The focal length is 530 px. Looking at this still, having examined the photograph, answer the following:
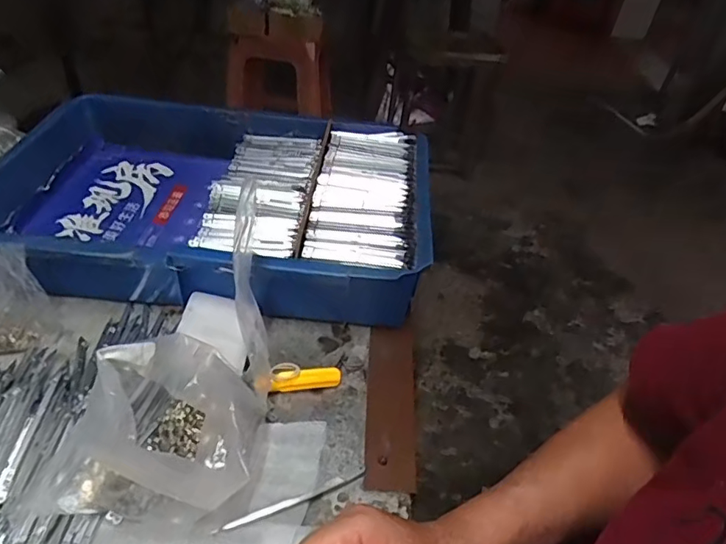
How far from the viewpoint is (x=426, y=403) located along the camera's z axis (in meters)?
1.169

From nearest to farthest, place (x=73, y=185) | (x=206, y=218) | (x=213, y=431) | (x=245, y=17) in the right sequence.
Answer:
(x=213, y=431), (x=206, y=218), (x=73, y=185), (x=245, y=17)

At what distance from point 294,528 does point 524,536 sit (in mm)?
144

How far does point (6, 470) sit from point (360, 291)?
0.271 m

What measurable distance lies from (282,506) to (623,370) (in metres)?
1.119

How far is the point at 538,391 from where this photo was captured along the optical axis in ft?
4.029

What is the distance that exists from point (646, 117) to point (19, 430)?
2128mm

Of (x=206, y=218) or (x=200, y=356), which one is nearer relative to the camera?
(x=200, y=356)

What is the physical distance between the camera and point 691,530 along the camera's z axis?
0.217 metres

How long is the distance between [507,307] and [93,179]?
107.5 cm

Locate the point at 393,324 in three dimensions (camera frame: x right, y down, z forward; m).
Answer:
(0.027, 0.048, 0.476)

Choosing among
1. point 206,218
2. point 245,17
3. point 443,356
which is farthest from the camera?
point 245,17

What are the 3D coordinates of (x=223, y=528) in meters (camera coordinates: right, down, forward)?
(-0.089, 0.165, 0.337)

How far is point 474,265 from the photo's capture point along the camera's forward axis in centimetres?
153.9

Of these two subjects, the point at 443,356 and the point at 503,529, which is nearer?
the point at 503,529

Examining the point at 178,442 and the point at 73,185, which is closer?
the point at 178,442

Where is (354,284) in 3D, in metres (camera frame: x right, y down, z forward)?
(-0.007, 0.010, 0.428)

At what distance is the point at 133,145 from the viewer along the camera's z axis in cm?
65.7

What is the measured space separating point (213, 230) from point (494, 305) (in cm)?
103.9

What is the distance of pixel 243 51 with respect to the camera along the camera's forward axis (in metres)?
1.525

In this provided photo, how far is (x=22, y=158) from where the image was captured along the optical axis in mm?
531

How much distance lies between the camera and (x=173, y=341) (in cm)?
37.0

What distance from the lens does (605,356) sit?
126.9 centimetres
